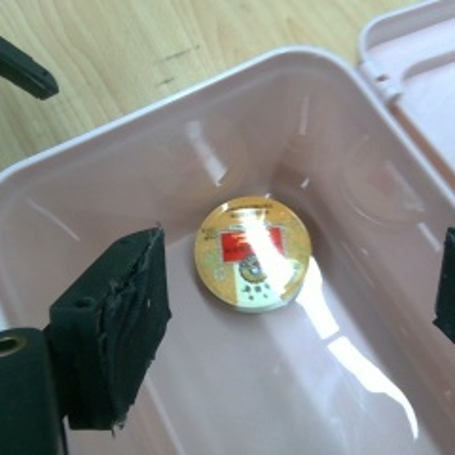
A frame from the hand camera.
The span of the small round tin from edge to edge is 0.067m.
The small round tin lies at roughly 0.245m from the camera.
